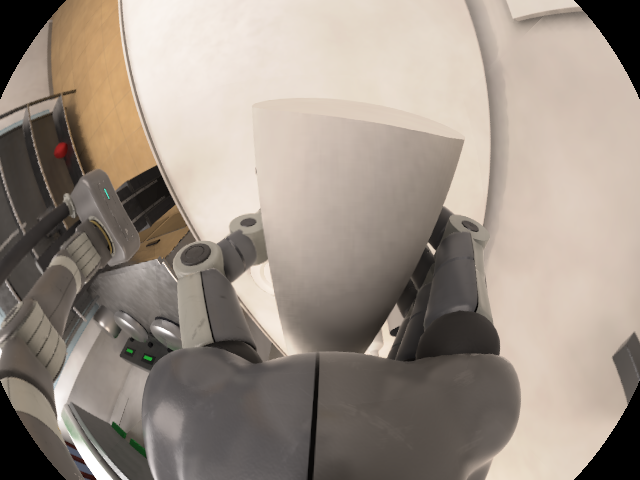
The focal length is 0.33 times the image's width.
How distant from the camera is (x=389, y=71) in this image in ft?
1.26

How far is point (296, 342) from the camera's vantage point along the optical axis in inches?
4.38

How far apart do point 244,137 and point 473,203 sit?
741 mm

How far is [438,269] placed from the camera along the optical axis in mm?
70

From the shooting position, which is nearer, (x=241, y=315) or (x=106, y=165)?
(x=241, y=315)

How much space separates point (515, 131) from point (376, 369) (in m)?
0.72

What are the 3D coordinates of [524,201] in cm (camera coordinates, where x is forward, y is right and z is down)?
(40.8, 60.8, -11.5)

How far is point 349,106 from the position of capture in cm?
6.1

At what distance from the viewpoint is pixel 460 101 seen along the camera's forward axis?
1.303 ft

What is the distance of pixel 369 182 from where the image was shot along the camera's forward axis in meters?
0.04

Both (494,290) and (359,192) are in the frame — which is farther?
(494,290)

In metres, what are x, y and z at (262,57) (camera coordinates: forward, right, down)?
(0.376, -0.145, -0.459)

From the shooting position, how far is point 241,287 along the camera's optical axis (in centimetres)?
85.5

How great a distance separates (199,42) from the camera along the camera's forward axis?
12.88 inches

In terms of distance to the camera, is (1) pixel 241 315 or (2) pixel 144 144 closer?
(1) pixel 241 315

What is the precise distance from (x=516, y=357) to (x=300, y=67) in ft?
3.75

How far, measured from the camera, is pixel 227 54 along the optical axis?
0.36 meters

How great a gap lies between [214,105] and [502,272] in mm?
1099

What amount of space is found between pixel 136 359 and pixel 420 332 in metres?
2.99

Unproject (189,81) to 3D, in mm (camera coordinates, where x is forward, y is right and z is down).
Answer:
(396, -371, -451)

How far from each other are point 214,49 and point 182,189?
46.0cm

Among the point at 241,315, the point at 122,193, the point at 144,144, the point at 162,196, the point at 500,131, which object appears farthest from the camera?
the point at 144,144

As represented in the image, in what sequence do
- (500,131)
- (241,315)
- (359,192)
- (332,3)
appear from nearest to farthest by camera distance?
(359,192) < (241,315) < (332,3) < (500,131)
